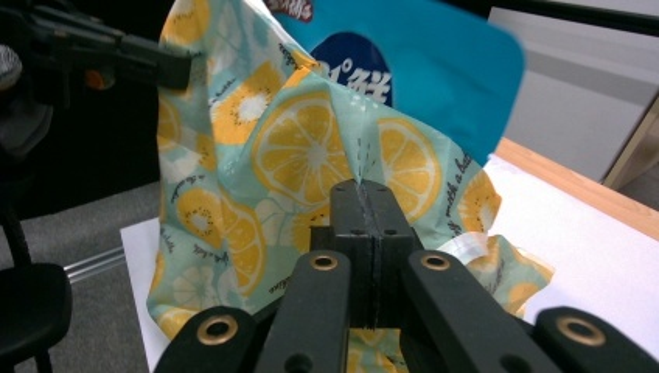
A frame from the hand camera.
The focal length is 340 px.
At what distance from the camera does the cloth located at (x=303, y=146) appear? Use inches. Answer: 5.6 inches
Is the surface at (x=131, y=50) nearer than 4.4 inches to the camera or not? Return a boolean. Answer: false
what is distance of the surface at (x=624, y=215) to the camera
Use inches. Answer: 16.6 inches
